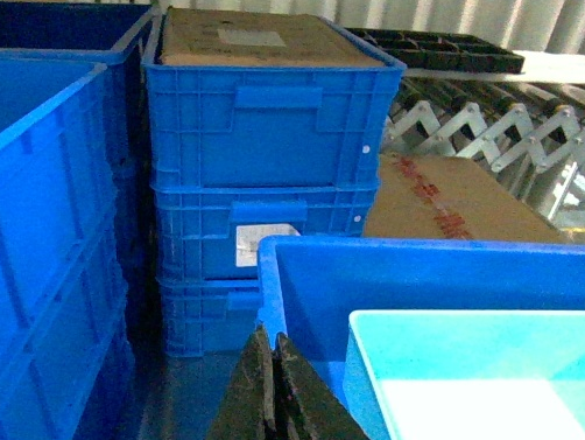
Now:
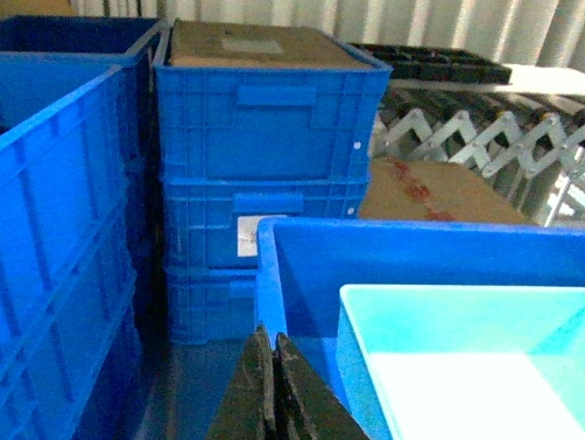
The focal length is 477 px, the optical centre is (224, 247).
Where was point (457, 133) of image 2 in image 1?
[466, 126]
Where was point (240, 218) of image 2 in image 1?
[239, 228]
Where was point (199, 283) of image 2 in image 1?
[195, 294]
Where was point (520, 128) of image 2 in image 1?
[532, 121]
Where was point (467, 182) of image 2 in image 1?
[479, 181]
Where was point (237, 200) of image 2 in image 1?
[235, 208]
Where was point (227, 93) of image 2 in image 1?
[225, 95]
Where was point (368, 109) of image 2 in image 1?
[379, 111]
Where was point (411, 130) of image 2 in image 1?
[418, 123]
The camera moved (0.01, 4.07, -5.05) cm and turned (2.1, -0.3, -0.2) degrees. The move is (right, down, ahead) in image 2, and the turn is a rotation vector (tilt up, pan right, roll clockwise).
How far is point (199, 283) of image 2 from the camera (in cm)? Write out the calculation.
In image 1: (195, 294)
Lens distortion: small
Corrected for the turn = (195, 294) rotated by (-2.1, 0.3, 0.2) degrees = (197, 312)
Disparity in y = 312 - 283 = 29 px
Pixels from centre = 312 - 247 = 65 px
Depth = (focal length · move down - pixels from centre · move ahead) / disparity = (477 · 4.07 - 65 · (-5.05)) / 29 = (1941.39 - (-328.25)) / 29 = 2269.64 / 29 = 78.3 cm
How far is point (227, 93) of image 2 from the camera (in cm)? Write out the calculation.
In image 1: (225, 95)
Lens distortion: small
Corrected for the turn = (225, 95) rotated by (-2.1, 0.3, 0.2) degrees = (228, 114)
Disparity in y = 114 - 93 = 21 px
Pixels from centre = 114 - 247 = -133 px
Depth = (focal length · move down - pixels from centre · move ahead) / disparity = (477 · 4.07 - (-133) · (-5.05)) / 21 = (1941.39 - 671.65) / 21 = 1269.74 / 21 = 60.5 cm
